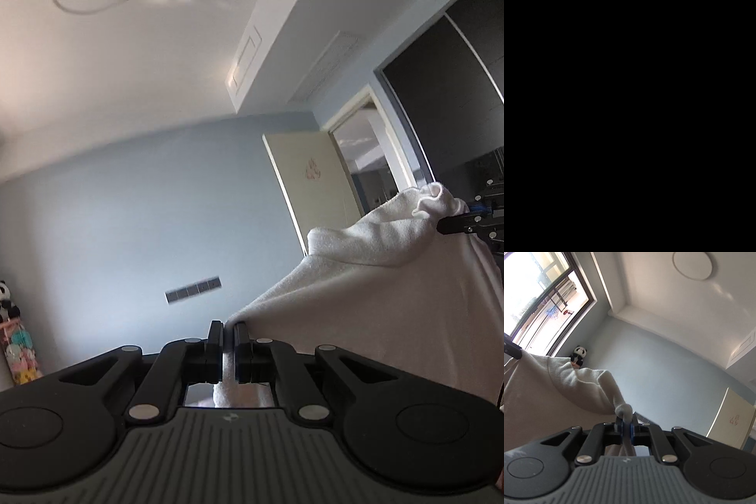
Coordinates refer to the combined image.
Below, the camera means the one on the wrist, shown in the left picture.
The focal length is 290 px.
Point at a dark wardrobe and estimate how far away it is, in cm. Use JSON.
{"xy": [453, 97], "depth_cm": 130.5}
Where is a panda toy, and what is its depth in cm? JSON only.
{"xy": [0, 300], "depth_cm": 170.7}
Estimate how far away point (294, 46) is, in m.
1.701
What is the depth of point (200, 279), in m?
2.284
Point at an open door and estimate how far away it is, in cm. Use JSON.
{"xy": [310, 178], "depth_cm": 248.2}
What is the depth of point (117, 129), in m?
2.215
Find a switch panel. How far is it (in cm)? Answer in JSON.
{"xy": [193, 290], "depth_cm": 225.8}
